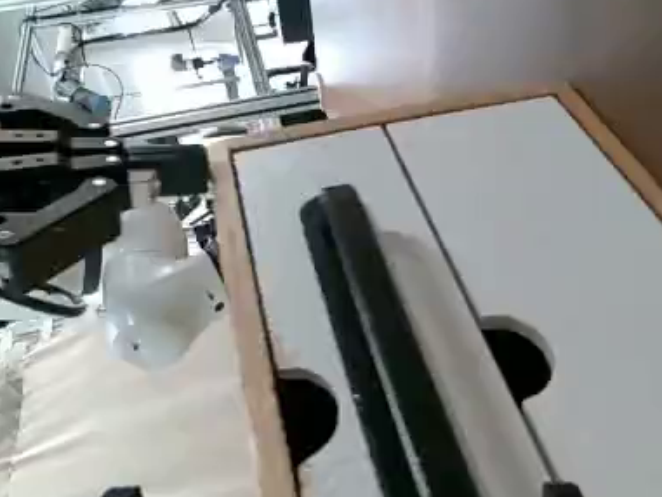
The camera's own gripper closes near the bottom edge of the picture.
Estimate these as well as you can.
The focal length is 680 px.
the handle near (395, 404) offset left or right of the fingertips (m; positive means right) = +0.01
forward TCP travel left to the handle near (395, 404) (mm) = 64
